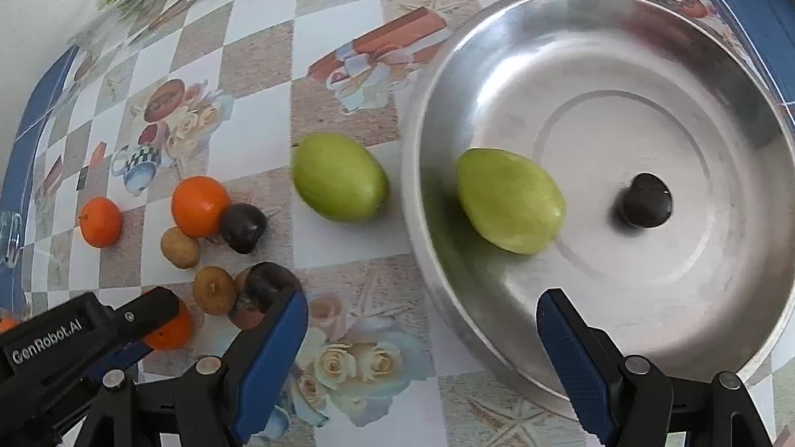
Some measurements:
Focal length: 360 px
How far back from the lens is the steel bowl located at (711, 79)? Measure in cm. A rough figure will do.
16 cm.
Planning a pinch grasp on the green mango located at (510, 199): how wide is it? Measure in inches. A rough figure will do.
2 in.
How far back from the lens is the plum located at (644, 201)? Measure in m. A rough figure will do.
0.14 m.
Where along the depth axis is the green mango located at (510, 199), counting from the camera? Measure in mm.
136 mm.
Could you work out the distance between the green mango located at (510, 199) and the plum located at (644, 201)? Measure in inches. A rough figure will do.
3 in.
